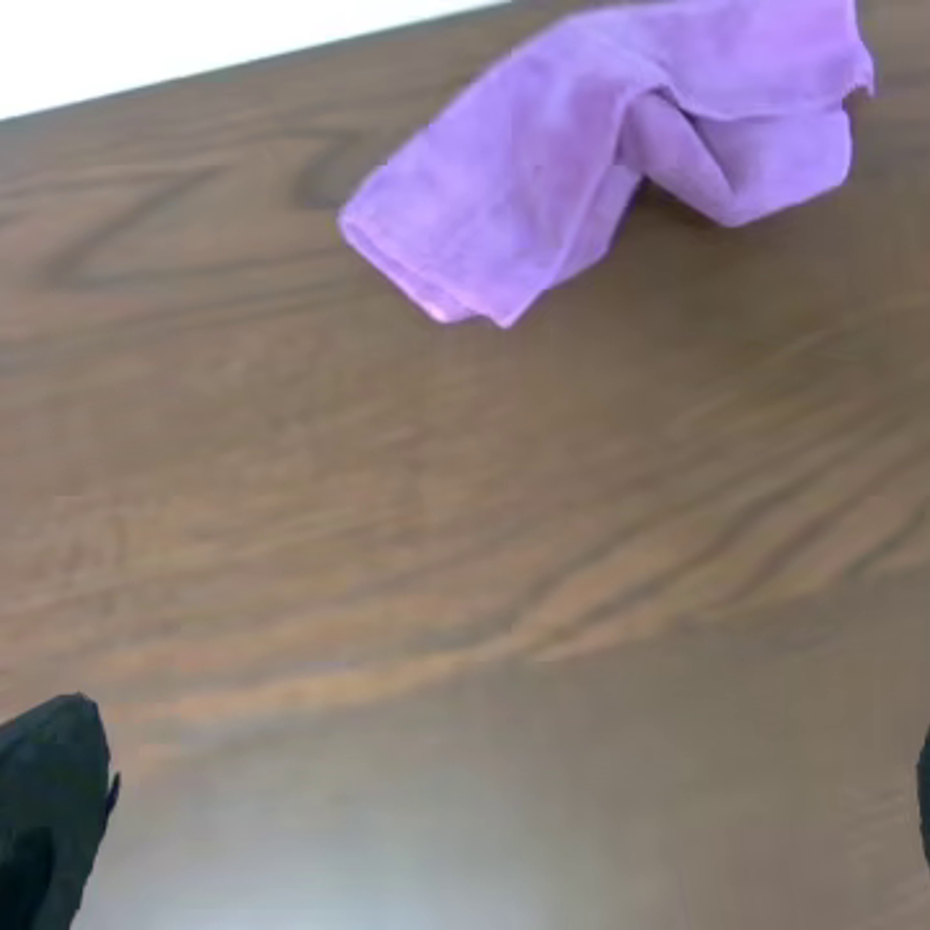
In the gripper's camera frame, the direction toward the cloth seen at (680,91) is up.
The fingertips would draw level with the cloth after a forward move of 14 inches.
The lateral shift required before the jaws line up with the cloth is 3 inches right.
